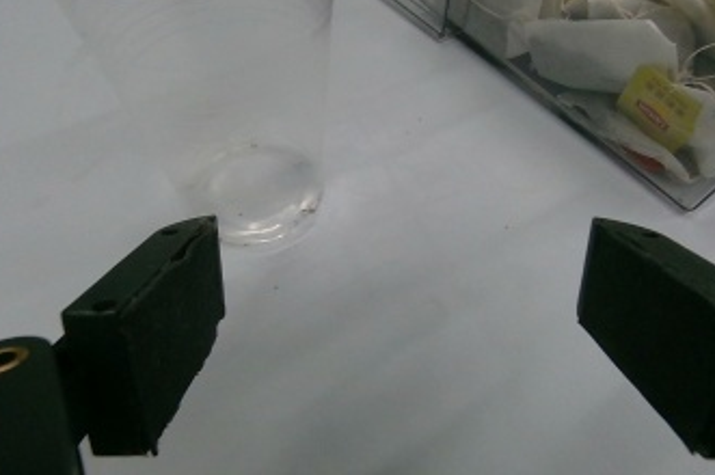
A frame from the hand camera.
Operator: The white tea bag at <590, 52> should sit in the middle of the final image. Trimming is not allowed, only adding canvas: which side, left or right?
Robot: Right
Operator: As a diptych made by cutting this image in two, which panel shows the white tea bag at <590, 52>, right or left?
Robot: Right
